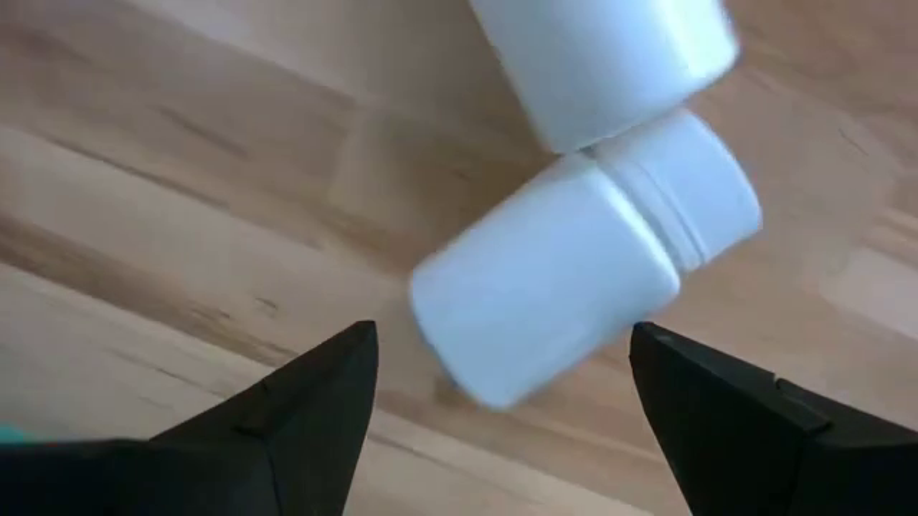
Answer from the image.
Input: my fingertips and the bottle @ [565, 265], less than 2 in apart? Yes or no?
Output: yes
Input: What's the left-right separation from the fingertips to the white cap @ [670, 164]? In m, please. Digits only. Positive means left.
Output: -0.029
